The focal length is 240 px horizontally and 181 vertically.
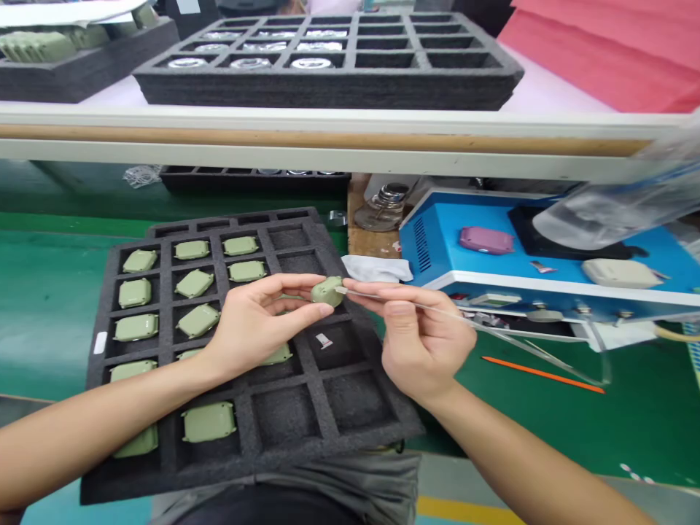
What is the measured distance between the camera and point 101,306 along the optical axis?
21.2cm

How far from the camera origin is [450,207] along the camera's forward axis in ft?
1.16

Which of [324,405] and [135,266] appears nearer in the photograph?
[324,405]

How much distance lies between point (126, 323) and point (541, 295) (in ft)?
1.62

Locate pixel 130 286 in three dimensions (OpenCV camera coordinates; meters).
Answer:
(-0.283, 0.042, 0.241)

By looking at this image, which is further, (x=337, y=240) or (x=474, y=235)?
(x=337, y=240)

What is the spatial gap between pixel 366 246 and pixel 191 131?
1.047 feet

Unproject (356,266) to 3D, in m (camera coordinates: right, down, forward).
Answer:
(0.007, 0.008, 0.392)

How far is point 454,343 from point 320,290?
110mm

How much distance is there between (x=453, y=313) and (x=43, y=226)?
2.280 ft

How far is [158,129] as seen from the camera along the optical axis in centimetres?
18.7

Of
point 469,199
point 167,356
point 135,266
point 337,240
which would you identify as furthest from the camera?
point 337,240

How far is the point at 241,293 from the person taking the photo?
7.26 inches

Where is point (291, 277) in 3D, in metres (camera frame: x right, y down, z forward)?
(-0.053, 0.018, 0.208)

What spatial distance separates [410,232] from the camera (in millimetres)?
416

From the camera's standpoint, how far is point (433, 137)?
0.798 feet

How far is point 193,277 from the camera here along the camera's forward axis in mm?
273

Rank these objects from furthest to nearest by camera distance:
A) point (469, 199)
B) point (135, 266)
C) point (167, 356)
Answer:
1. point (469, 199)
2. point (135, 266)
3. point (167, 356)

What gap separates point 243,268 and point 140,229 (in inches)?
12.47

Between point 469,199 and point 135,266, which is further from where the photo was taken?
point 469,199

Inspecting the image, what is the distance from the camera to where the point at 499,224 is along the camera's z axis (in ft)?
1.13

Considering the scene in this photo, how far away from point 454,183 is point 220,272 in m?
0.51

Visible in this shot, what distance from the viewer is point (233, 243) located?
0.32m
